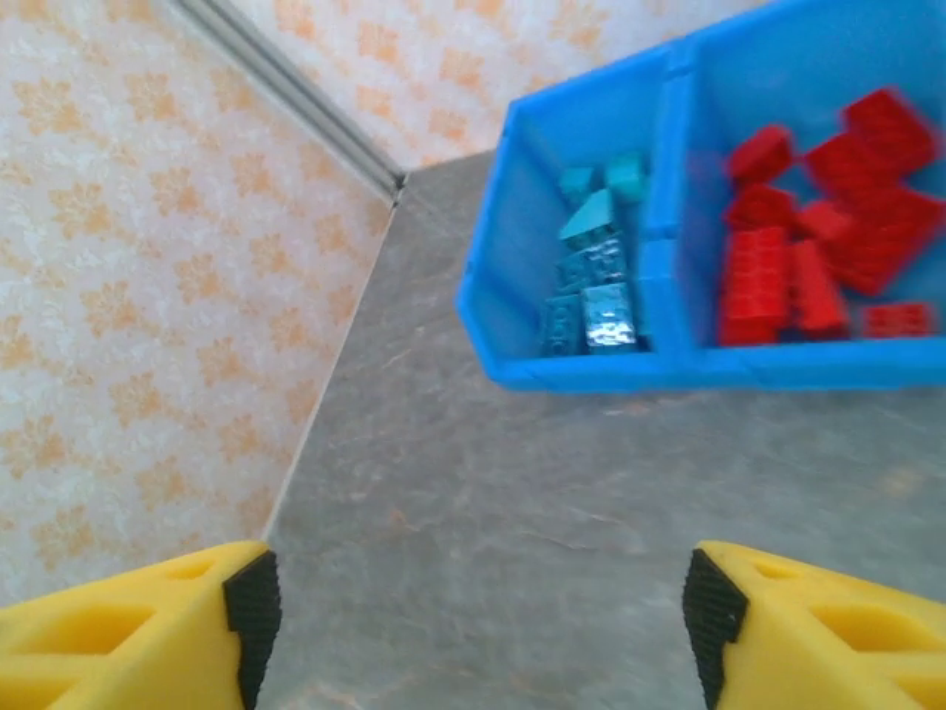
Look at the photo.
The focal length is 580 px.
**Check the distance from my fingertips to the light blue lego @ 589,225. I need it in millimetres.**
Around 431 millimetres, I'd say.

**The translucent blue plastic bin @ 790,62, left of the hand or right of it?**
Confirmed: right.

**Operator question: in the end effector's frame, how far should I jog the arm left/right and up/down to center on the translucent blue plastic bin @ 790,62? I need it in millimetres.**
It's 211 millimetres right and 78 millimetres up.

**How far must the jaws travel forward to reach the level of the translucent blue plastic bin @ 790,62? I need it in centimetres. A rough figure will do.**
I'd say 37 centimetres.

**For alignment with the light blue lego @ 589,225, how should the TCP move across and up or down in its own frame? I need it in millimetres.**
It's 93 millimetres right and 47 millimetres down.

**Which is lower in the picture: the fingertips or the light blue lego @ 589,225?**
In the picture, the fingertips appear lower than the light blue lego @ 589,225.

